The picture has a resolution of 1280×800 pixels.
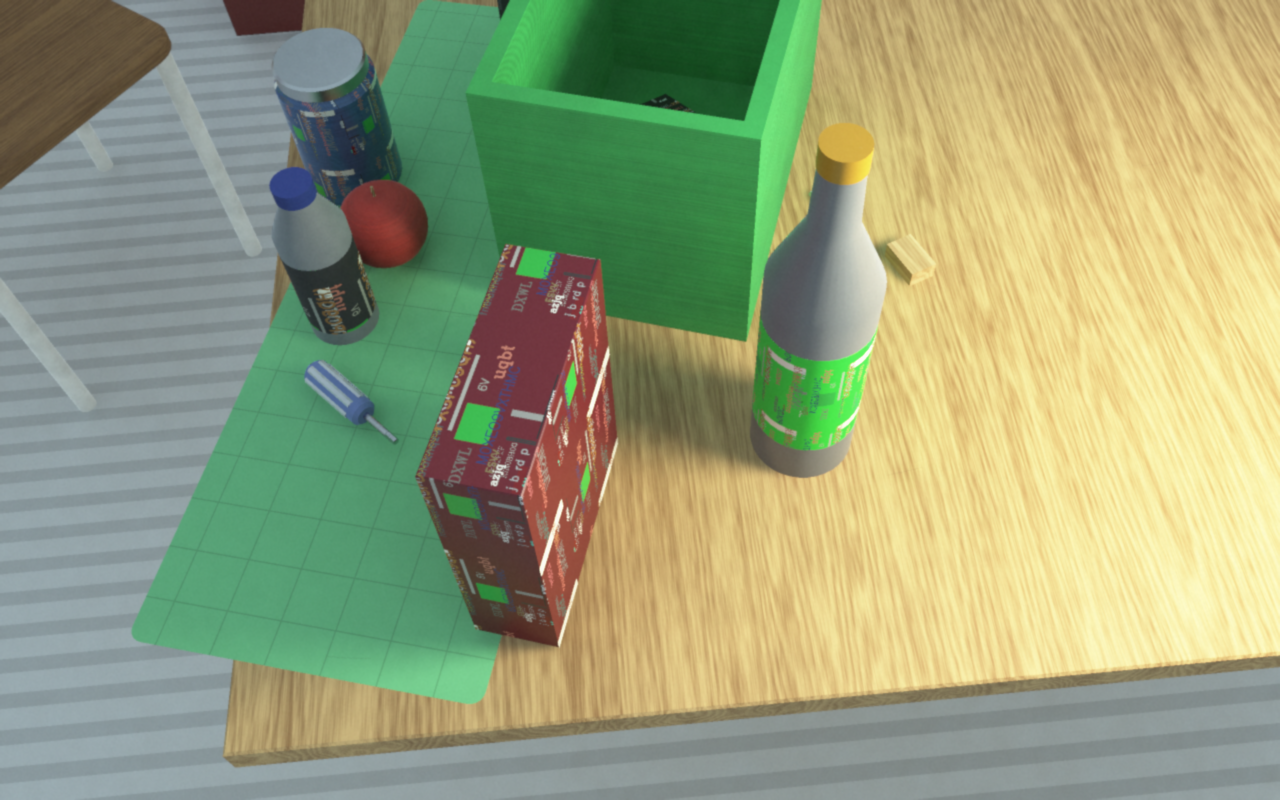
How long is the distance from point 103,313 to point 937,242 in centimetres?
152.0

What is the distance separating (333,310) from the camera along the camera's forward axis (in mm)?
901

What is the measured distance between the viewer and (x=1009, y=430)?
875 mm

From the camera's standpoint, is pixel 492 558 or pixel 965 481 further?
pixel 965 481

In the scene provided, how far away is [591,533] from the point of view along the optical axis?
836 millimetres

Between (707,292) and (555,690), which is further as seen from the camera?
(707,292)

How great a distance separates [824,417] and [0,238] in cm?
181.8

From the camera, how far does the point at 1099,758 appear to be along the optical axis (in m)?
1.509

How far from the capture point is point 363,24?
1.153m

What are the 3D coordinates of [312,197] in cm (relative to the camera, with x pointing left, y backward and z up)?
(23.2, -82.6, 14.4)

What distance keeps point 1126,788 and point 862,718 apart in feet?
1.112

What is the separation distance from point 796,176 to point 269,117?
4.905ft

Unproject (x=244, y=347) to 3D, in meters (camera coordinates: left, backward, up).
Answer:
(0.651, -1.917, 0.086)

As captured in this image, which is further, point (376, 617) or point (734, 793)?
point (734, 793)

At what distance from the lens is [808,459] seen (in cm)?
83.6

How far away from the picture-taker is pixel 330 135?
0.943m

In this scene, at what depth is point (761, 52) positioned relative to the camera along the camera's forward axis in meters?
1.047
